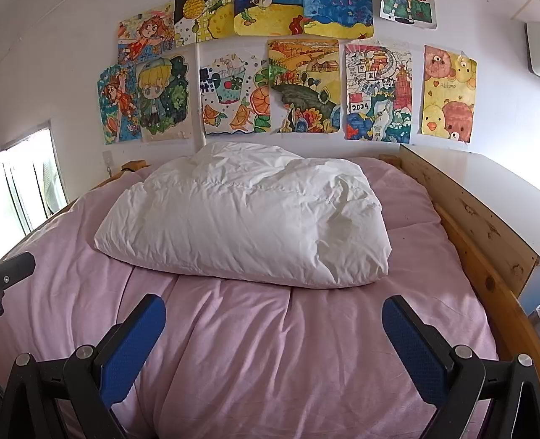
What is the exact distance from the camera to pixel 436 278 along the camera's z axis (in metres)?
0.344

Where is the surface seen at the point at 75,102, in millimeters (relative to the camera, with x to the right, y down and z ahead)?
(-1016, -611, 960)

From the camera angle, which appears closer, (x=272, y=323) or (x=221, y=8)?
(x=272, y=323)

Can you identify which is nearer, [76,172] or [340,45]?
[340,45]

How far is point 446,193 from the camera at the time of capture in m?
0.542

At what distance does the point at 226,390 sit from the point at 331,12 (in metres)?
1.077

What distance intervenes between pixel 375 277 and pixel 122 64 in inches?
48.28

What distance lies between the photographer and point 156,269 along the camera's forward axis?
433 mm

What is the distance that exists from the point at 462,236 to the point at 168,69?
1118 millimetres

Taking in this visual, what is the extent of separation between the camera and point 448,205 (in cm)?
52.7

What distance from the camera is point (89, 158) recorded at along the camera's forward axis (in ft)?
3.605

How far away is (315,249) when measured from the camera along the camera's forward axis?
1.261 feet

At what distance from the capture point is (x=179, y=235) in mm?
396

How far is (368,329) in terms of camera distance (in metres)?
0.292

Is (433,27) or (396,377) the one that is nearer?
(396,377)

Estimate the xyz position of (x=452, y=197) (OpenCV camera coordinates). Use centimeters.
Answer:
(44.0, -5.5, 51.0)

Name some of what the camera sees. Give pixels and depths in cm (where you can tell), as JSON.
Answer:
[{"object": "quilt", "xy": [279, 350], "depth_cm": 29.0}, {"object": "white cabinet", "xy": [522, 216]}]

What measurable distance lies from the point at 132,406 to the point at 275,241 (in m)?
0.318
